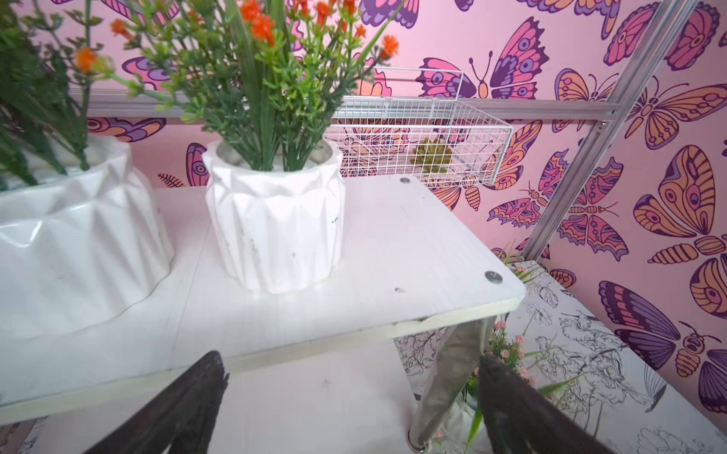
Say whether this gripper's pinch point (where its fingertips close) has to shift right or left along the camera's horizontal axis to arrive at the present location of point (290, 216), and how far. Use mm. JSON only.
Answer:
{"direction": "left", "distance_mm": 34}

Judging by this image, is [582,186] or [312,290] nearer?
[312,290]

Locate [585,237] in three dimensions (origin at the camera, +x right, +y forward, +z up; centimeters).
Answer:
(59.4, 64.3, -3.8)

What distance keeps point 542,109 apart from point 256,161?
0.591 meters

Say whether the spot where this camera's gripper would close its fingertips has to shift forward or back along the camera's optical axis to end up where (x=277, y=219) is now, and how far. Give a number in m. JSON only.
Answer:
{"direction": "forward", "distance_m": 0.048}

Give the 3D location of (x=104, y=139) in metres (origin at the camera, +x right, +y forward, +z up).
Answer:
(-0.150, 0.154, 0.047)

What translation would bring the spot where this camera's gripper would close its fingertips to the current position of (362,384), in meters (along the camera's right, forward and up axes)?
(0.017, 0.307, -0.190)

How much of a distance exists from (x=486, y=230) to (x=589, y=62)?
390 millimetres

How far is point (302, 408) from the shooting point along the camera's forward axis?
0.370 m

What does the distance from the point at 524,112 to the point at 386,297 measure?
51.6 cm

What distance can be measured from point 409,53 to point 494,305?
39.7cm

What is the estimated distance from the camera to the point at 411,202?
278 mm

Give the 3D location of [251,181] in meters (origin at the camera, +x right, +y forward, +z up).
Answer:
(-0.052, 0.132, 0.020)

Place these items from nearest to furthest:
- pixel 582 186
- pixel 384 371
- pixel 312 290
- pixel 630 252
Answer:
pixel 312 290
pixel 384 371
pixel 630 252
pixel 582 186

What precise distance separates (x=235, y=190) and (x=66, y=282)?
0.310ft

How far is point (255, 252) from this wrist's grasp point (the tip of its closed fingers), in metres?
0.088

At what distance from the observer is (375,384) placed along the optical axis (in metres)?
0.404

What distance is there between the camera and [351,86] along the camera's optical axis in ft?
0.428

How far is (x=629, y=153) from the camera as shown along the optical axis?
55.3cm

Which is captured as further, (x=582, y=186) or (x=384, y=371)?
(x=582, y=186)

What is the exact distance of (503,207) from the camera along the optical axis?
26.56 inches

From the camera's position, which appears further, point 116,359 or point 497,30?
point 497,30

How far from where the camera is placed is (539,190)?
674mm

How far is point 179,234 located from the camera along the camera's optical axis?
213 millimetres

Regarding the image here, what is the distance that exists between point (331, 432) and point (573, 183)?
0.753 m

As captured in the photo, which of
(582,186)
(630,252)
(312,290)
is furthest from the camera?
(582,186)

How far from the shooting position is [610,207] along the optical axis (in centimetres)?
59.0
